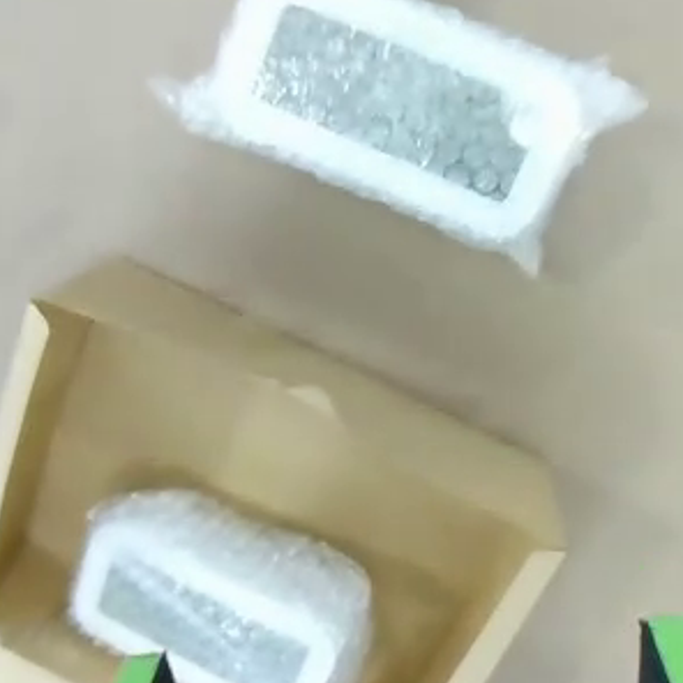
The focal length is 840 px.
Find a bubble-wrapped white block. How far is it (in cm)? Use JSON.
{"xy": [254, 605], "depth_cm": 38.4}
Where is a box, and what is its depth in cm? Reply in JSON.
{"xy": [141, 386], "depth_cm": 41.6}
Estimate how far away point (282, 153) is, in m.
0.317
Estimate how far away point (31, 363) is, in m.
0.320
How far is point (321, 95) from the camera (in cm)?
30.7
